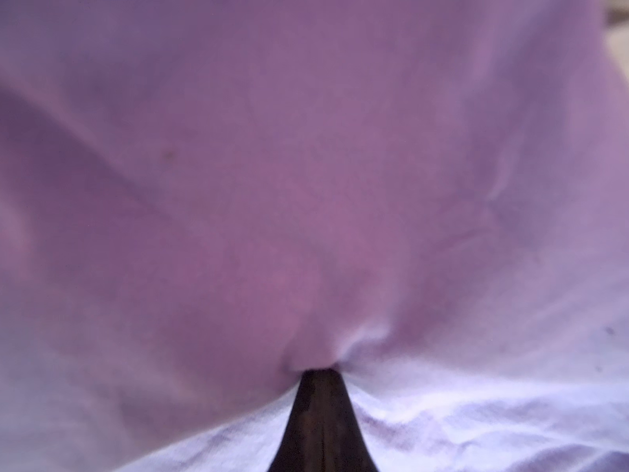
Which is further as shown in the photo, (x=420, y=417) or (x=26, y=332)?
(x=420, y=417)

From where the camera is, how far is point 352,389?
0.10 meters

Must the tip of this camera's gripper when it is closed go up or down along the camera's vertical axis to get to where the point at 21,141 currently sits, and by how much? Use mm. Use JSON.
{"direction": "up", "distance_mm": 68}

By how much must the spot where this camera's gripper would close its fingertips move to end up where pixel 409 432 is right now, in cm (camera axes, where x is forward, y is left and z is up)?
(1.7, -3.7, -3.0)

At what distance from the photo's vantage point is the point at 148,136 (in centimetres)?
6.3

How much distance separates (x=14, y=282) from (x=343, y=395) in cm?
9.2

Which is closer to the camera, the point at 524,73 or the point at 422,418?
the point at 524,73

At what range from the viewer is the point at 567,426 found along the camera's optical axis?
4.01 inches

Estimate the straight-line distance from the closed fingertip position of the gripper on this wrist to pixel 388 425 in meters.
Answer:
0.04

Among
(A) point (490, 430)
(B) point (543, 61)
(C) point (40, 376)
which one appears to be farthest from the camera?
(A) point (490, 430)

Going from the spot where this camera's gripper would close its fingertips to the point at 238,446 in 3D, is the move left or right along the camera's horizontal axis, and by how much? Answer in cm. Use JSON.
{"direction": "left", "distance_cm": 3.2}

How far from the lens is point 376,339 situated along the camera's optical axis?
87 millimetres

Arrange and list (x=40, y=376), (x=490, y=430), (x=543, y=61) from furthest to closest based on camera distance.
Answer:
(x=490, y=430)
(x=40, y=376)
(x=543, y=61)

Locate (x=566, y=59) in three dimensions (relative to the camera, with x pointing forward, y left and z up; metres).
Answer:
(0.059, -0.059, 0.038)

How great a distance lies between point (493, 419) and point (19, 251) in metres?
0.16

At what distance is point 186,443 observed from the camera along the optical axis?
100mm

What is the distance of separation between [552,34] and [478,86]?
0.02 metres

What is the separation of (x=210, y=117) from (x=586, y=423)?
16.6cm

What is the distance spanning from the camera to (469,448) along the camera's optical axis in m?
0.11

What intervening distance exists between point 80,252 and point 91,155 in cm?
2.4

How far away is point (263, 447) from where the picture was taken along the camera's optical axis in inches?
4.09

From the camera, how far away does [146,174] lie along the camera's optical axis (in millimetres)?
67

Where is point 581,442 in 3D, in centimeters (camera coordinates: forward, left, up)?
(10.6, -10.9, -7.9)

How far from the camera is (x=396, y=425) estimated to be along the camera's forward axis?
0.365 feet

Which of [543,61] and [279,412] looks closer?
[543,61]

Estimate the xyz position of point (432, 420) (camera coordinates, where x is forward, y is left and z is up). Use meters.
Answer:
(0.112, -0.050, -0.074)

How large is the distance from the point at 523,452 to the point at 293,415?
0.11 m
